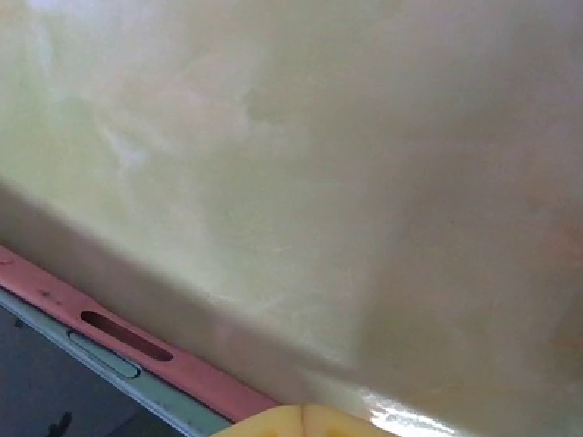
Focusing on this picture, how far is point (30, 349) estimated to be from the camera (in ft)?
0.40

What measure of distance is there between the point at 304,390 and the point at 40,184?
0.241 ft

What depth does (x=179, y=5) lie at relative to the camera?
101 millimetres

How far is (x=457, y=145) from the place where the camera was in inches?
3.37

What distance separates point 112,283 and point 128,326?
0.01 meters

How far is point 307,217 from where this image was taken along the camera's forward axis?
3.93 inches

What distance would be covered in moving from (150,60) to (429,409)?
3.16 inches

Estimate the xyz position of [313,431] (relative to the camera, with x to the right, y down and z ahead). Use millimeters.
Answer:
(3, 30, 81)

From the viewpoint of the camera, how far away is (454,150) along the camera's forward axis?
86 millimetres

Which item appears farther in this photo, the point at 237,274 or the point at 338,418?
the point at 237,274

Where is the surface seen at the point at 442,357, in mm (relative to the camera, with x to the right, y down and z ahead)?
(25, 23, 95)

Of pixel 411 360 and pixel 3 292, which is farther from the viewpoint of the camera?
pixel 3 292

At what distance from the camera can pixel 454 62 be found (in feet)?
0.27

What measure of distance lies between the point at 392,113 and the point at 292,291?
0.04 metres

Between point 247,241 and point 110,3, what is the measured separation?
0.170ft

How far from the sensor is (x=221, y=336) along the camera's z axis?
0.377ft

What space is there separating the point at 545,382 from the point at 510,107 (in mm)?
43

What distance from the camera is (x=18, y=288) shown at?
11.9cm

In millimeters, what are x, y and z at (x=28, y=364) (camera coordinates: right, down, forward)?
(-57, 32, 125)

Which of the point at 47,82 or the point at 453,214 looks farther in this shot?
the point at 47,82

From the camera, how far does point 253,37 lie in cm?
9.6
